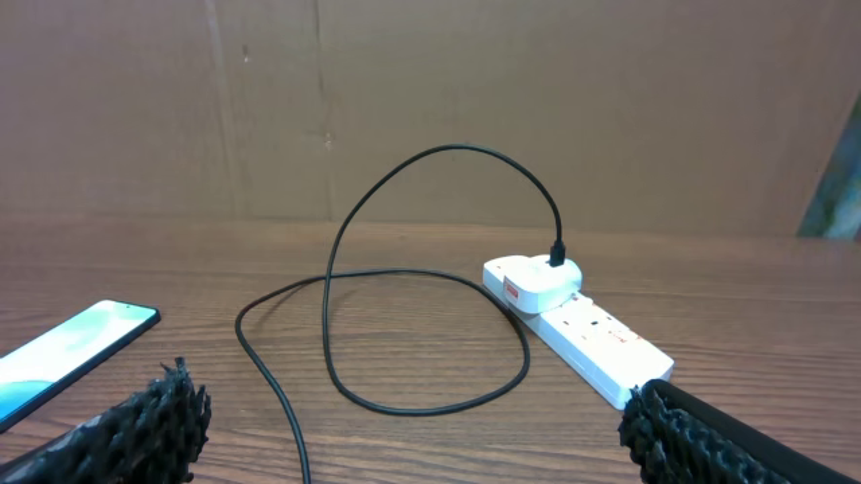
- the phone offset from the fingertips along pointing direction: 0.204 m
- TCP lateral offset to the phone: left: 0.311 m
